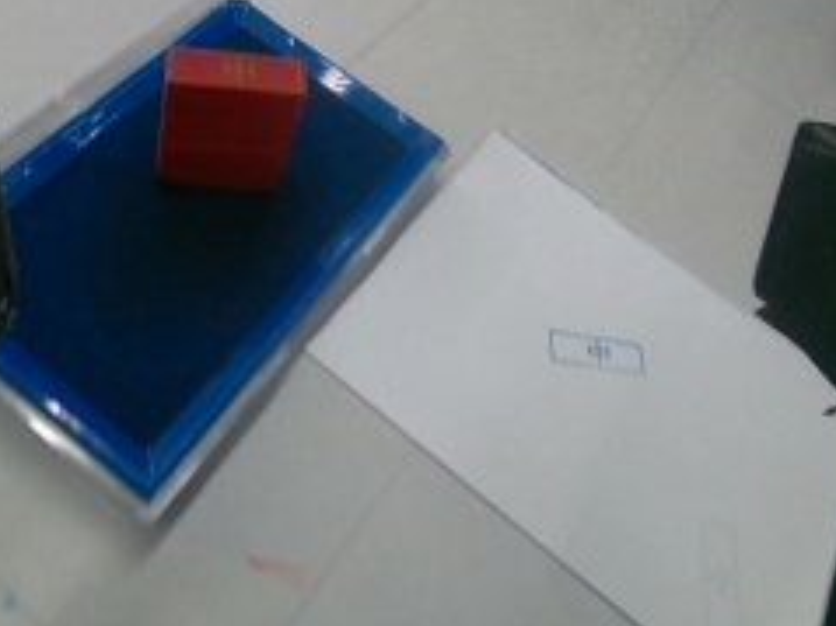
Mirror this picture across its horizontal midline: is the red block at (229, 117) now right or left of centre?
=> left
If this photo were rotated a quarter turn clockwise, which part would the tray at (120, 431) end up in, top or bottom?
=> top
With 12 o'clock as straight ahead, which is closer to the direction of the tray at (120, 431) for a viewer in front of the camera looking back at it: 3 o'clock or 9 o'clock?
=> 3 o'clock
